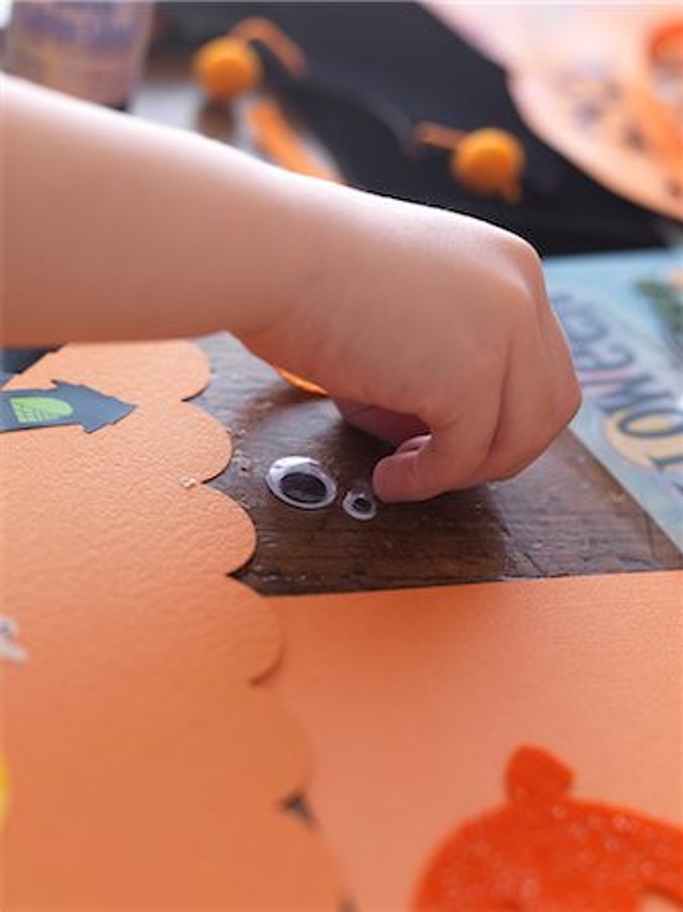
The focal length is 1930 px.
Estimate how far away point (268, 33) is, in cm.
62.5
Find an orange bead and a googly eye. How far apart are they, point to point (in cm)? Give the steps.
Orange bead: pixel (489, 163), depth ≈ 57.0 cm
Googly eye: pixel (300, 483), depth ≈ 41.3 cm
Gap across the image ≈ 10.6 cm
Depth gap = 57.0 − 41.3 = 15.7 cm
Straight-line distance = √(gap across the image² + depth gap²) = √(10.6² + 15.7²) = 18.9 cm
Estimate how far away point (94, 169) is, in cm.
34.9
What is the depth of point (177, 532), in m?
0.386
